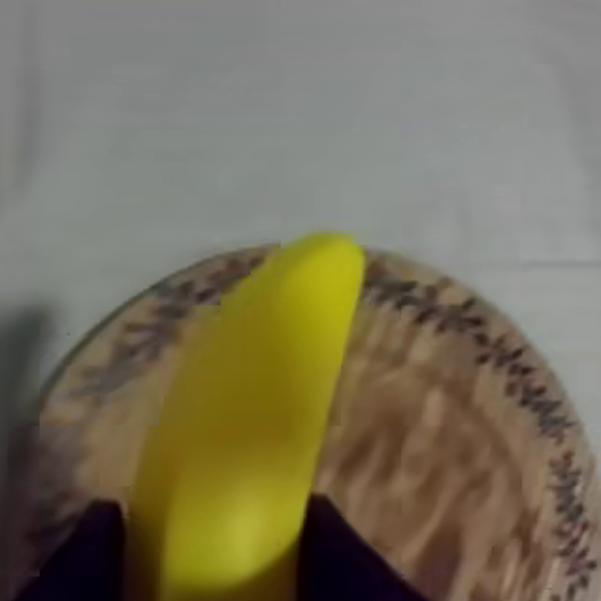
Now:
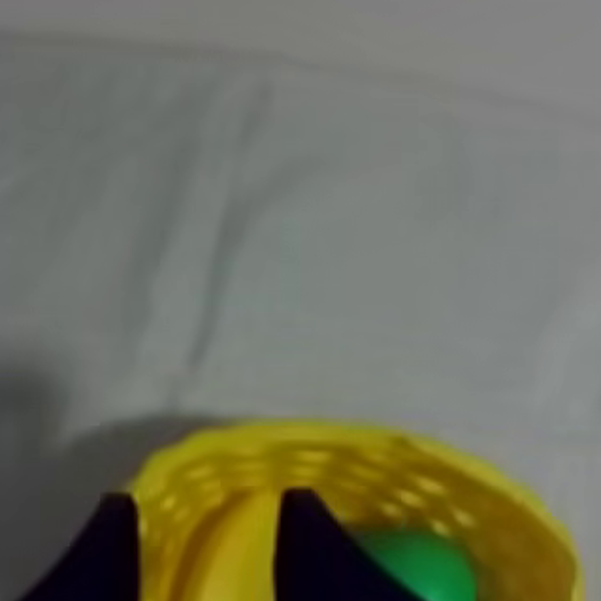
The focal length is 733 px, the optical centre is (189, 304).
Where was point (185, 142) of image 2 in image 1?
out of view
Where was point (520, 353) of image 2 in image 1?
out of view
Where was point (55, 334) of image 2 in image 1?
out of view
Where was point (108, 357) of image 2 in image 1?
out of view
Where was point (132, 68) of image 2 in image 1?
out of view
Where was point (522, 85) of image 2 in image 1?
out of view
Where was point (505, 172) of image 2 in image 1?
out of view
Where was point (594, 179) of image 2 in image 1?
out of view
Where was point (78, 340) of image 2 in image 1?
out of view
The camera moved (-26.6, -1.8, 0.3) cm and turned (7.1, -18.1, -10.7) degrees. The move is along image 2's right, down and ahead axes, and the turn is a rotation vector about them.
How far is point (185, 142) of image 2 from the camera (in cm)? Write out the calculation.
In image 1: out of view, so can't triangulate
Depth ≈ 43.6 cm
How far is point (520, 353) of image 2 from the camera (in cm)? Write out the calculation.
In image 1: out of view, so can't triangulate
Depth ≈ 38.1 cm
